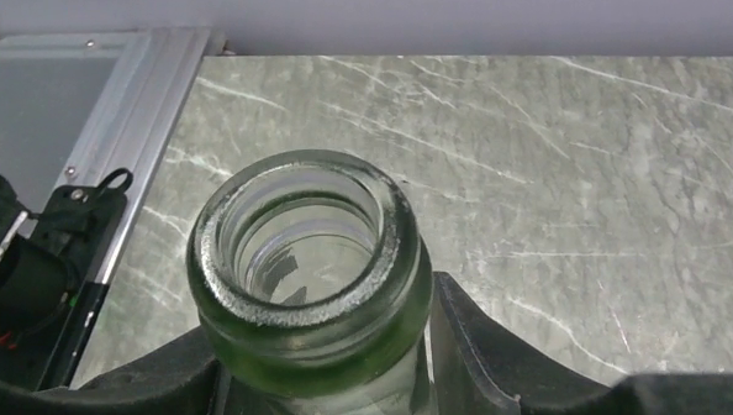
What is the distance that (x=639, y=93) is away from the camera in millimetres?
427

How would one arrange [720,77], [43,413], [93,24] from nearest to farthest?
[43,413], [720,77], [93,24]

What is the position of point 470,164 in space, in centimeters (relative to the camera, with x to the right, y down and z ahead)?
(8.2, -3.3, 42.1)

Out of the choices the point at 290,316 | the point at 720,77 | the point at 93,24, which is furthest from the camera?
the point at 93,24

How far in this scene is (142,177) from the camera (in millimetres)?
473

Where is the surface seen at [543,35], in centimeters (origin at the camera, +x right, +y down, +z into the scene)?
(16.1, -15.6, 48.2)

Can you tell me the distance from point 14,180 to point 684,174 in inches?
22.38

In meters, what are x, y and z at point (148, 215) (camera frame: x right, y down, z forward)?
(-0.183, 0.007, 0.455)

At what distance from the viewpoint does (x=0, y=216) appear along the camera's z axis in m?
0.33

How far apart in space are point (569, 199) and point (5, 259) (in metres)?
0.39

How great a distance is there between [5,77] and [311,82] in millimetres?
344

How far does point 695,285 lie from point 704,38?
240 millimetres

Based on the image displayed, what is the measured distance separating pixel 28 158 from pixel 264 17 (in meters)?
0.26

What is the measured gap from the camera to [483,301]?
365 mm

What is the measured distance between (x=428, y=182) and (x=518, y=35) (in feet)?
0.58

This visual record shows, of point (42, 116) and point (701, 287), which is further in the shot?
point (42, 116)

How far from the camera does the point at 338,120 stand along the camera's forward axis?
47.0cm

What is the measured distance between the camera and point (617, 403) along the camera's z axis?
32 millimetres

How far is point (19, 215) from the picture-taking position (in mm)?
342

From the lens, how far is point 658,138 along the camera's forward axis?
40.3cm

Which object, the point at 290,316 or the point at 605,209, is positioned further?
the point at 605,209

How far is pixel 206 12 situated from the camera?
1.766ft

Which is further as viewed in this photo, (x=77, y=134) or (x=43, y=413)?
(x=77, y=134)
